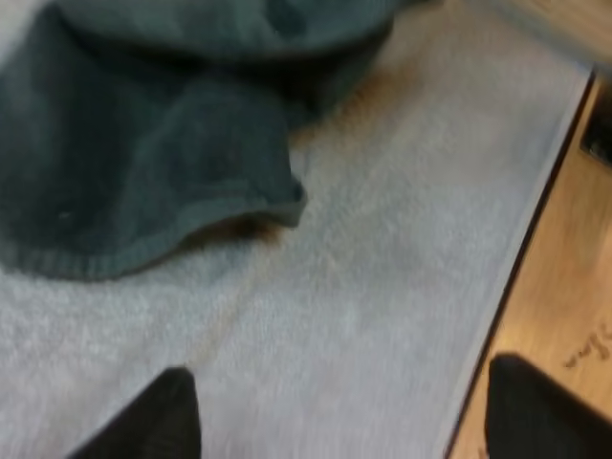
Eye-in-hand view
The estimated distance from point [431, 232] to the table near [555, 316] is 0.100 meters.
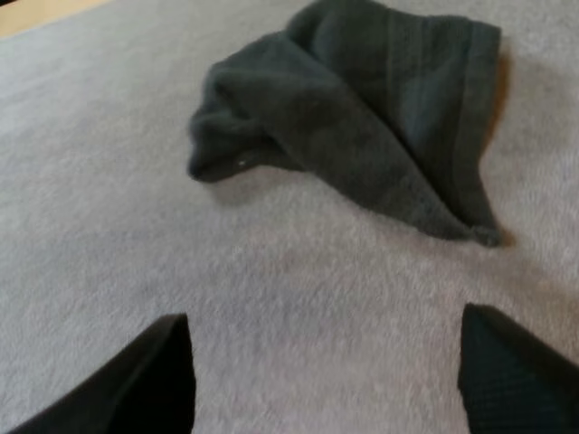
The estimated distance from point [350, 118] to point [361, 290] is 0.110 meters.
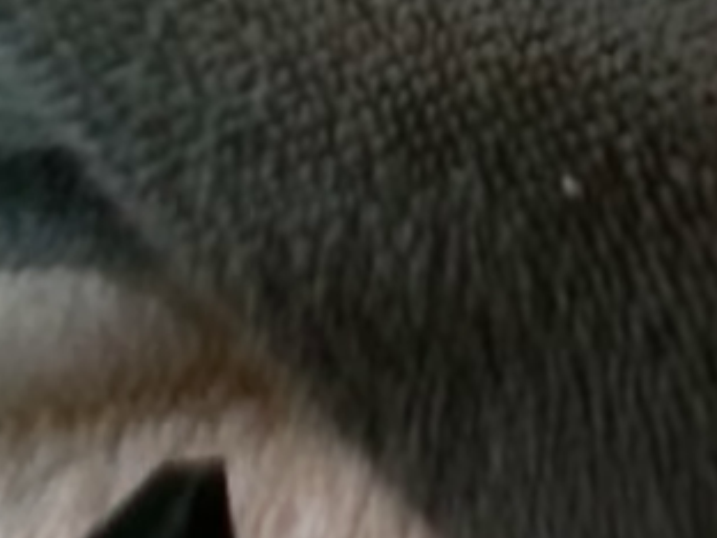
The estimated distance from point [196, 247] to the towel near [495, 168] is 0.029 meters.
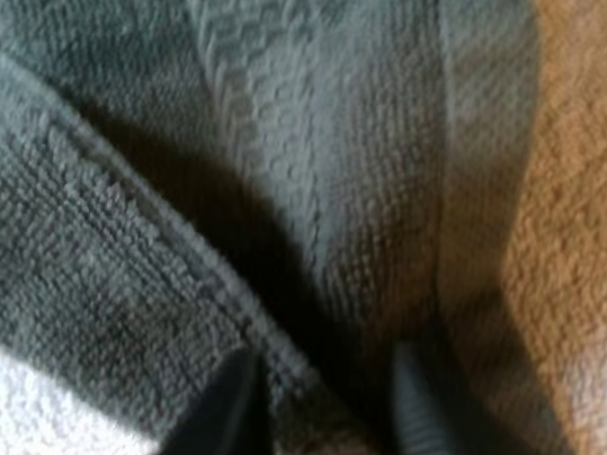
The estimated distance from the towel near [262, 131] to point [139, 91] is 0.027 meters.
